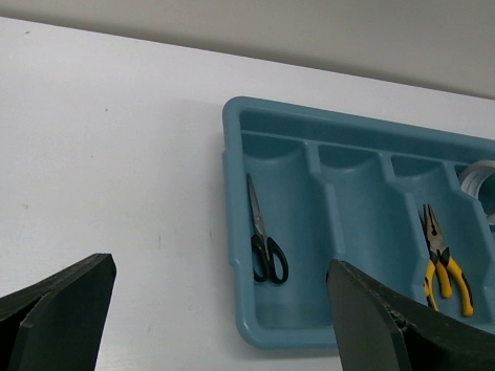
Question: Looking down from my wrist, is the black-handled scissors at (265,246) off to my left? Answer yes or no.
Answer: no

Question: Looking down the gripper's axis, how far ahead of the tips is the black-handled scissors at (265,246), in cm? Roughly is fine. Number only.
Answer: 22

